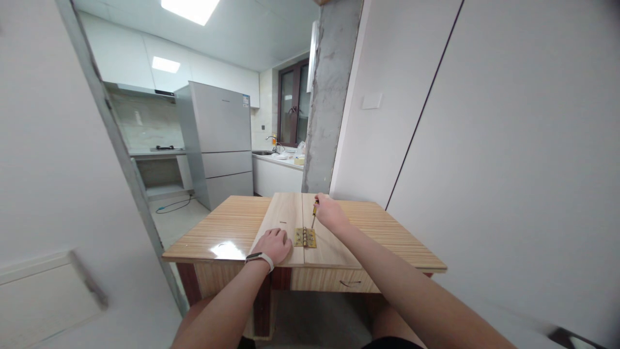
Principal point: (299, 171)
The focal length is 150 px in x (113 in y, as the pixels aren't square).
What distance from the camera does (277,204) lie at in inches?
30.82

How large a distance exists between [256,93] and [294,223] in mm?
2688

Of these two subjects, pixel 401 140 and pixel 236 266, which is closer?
pixel 236 266

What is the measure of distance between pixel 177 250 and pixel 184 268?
0.085 meters

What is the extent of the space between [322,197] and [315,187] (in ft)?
2.378

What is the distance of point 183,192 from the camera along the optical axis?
2.330 m

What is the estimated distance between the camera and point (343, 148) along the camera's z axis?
3.268 ft

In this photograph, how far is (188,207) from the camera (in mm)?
2115

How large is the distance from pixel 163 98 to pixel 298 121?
163.5cm

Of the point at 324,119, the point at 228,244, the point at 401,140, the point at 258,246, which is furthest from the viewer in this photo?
the point at 324,119

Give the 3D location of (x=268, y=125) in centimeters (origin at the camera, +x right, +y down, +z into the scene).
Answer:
(-51.8, -101.4, 249.0)

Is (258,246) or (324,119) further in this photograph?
(324,119)

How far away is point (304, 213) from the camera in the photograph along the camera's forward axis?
0.702 m

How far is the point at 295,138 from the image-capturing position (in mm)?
2273

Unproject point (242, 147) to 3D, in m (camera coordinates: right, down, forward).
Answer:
(-0.646, -0.370, 1.708)

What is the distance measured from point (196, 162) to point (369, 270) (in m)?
1.893

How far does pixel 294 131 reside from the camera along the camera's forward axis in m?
2.205

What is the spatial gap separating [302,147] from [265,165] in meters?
0.529

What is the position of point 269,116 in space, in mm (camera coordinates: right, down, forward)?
(-485, -1171, 2411)

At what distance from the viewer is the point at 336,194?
3.794 ft

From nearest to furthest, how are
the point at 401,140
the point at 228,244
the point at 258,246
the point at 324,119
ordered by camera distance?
1. the point at 258,246
2. the point at 228,244
3. the point at 401,140
4. the point at 324,119

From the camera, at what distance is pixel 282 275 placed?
1.614 feet
